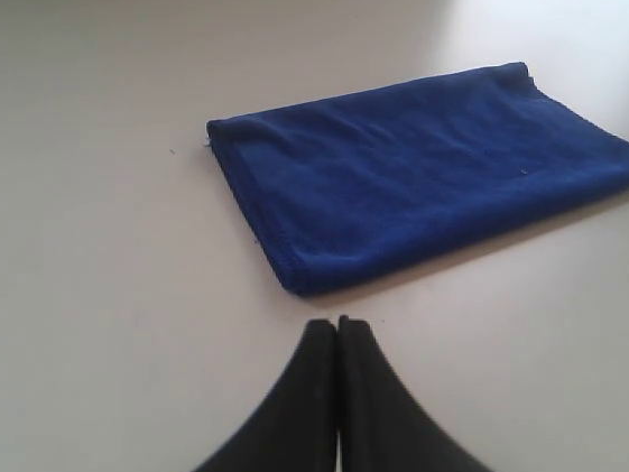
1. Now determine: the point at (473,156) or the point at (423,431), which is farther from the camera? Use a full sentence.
Between the point at (473,156) and the point at (423,431), the object deeper in the scene is the point at (473,156).
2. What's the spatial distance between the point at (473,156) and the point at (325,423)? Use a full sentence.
The estimated distance from the point at (325,423) to the point at (473,156) is 33.4 cm.
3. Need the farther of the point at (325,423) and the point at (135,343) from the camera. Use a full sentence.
Between the point at (325,423) and the point at (135,343), the object deeper in the scene is the point at (135,343).
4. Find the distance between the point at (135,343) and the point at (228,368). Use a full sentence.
From the point at (135,343) to the point at (228,368) it is 4.6 cm.
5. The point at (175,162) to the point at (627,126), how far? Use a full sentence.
The 3D distance between the point at (175,162) and the point at (627,126) comes to 36.3 cm.
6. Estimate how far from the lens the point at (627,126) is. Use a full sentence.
The estimated depth of the point at (627,126) from the camera is 45.1 cm.
